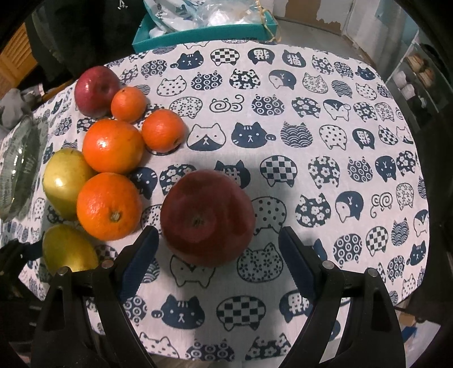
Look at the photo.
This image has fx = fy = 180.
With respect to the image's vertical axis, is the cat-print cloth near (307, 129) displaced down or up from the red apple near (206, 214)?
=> up
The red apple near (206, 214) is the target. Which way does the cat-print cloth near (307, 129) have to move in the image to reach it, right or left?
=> left
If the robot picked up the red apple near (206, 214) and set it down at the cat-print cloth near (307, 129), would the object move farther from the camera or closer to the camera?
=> farther
